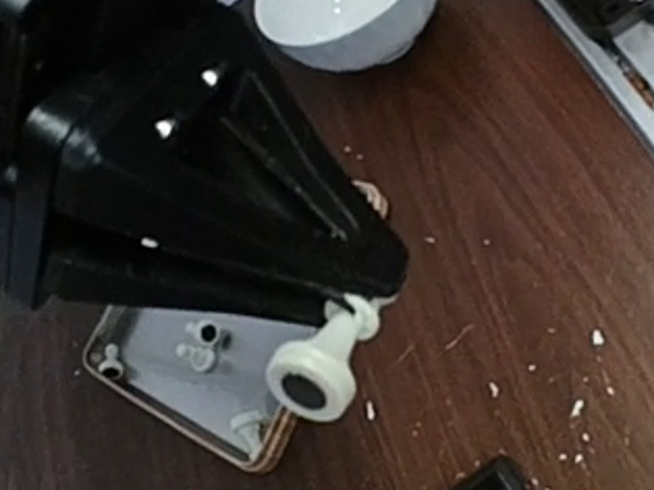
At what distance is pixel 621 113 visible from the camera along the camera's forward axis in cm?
34.1

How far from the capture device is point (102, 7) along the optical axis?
123 mm

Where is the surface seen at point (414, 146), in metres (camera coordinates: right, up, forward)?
(0.050, 0.056, 0.396)

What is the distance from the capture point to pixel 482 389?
318 millimetres

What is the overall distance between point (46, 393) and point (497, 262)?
335 mm

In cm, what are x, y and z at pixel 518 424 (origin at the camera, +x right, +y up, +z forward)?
(8.6, -8.1, 30.2)

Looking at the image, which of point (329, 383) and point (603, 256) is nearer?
point (329, 383)

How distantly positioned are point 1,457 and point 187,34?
1.458ft

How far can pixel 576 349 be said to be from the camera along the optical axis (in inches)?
11.90

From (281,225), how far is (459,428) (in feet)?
0.670

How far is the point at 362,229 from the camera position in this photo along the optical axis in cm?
16.1

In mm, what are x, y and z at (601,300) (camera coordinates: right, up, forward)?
(126, -26, 305)

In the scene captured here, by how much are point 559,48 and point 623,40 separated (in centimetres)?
3.8

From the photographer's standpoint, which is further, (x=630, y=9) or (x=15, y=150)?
(x=630, y=9)

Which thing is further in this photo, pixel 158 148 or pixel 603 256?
pixel 603 256

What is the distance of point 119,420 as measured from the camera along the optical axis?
16.88 inches

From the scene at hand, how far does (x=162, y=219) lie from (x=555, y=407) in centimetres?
22.4

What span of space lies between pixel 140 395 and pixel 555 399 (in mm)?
253

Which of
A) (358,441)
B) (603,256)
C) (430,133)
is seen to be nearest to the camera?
(603,256)

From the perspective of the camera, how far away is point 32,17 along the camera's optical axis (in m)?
0.111

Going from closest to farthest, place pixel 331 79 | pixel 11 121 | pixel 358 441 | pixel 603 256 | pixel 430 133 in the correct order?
pixel 11 121, pixel 603 256, pixel 358 441, pixel 430 133, pixel 331 79

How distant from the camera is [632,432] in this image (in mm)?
274

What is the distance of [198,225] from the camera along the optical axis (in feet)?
0.452
